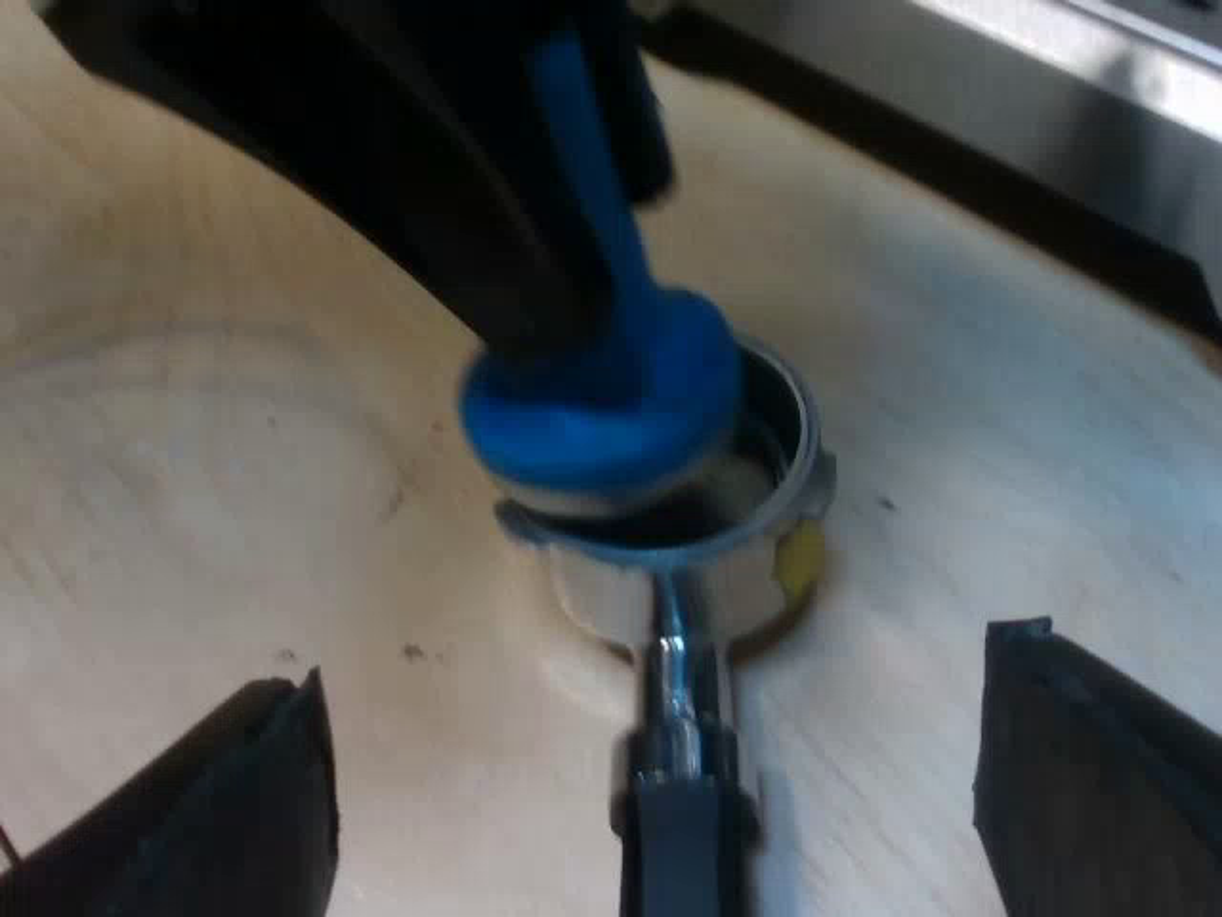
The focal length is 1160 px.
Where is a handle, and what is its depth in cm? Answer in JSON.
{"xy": [684, 830], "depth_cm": 19.2}
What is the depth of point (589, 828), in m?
0.22
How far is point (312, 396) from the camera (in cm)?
28.6
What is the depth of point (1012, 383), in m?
0.27
